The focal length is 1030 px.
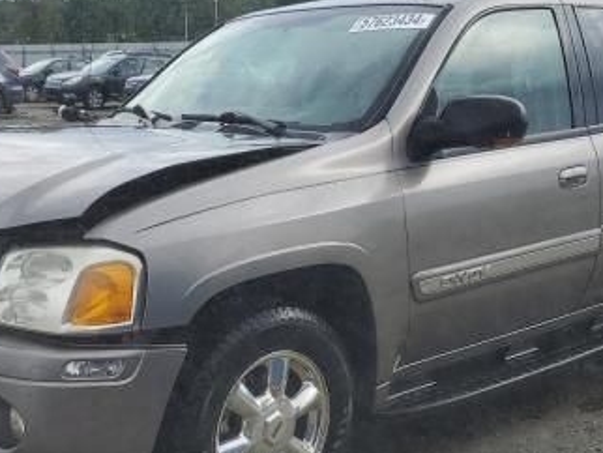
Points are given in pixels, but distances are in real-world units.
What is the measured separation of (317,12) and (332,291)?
5.17ft

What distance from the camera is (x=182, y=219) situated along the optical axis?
10.2ft

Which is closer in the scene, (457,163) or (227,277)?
(227,277)

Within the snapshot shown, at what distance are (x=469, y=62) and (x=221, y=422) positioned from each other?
185 centimetres

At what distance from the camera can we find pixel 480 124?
370 centimetres

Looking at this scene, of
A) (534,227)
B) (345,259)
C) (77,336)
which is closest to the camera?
(77,336)

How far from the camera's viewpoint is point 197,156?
11.0 ft

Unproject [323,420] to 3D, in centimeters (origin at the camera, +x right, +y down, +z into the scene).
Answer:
(7, 66, 350)

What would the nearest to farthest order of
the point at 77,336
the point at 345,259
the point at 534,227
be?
the point at 77,336, the point at 345,259, the point at 534,227

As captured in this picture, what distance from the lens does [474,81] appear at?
4220 millimetres

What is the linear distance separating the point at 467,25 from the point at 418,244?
102 centimetres

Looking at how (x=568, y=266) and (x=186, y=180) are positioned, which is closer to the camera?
(x=186, y=180)

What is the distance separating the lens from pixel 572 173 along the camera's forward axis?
4441mm

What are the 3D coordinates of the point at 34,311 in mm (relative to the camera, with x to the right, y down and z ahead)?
(-779, 248, 2974)

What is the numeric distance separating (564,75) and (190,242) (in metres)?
2.26

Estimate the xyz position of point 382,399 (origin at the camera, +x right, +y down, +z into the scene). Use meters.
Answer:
(0.29, 0.63, 3.74)

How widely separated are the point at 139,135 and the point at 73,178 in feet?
2.68

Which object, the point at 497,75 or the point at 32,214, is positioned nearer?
the point at 32,214

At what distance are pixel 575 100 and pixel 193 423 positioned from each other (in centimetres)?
246

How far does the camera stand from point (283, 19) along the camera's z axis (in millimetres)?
4729

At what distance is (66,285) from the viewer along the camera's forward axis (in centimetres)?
297

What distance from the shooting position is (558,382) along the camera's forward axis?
542 cm

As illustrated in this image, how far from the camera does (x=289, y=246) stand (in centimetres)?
330
